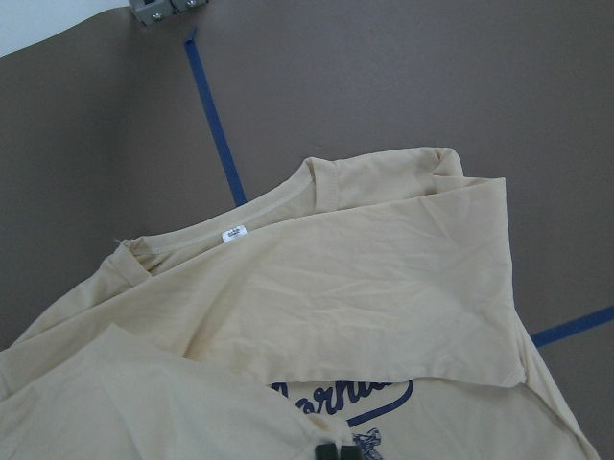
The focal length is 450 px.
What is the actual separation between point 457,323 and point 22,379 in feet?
1.154

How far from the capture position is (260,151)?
38.2cm

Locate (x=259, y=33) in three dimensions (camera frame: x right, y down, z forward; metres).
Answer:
(-0.043, -0.179, 0.400)

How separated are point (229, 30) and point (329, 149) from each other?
0.146 metres

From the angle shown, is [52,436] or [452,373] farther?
[452,373]

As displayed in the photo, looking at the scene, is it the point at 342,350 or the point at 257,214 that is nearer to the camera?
the point at 342,350

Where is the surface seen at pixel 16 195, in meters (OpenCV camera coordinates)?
(-0.257, -0.033, 0.394)

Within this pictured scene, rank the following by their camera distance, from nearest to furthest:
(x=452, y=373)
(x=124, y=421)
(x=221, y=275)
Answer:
1. (x=124, y=421)
2. (x=452, y=373)
3. (x=221, y=275)

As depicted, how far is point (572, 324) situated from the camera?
340 mm

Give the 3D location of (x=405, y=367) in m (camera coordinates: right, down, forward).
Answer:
(0.075, 0.103, 0.341)

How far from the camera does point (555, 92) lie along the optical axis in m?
0.369

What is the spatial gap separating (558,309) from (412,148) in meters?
0.170

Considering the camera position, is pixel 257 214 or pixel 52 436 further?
pixel 257 214

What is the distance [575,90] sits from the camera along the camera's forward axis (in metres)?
0.368

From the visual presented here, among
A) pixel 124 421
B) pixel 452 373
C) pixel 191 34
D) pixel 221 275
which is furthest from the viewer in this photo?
pixel 191 34

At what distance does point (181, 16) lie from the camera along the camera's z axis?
1.335ft

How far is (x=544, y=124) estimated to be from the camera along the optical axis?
1.202ft

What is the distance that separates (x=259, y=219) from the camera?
37.3cm

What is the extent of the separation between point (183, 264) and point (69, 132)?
0.164m

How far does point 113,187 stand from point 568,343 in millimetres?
390

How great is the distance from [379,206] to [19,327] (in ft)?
1.042

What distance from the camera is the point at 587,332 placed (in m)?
0.338

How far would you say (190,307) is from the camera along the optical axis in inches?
14.31
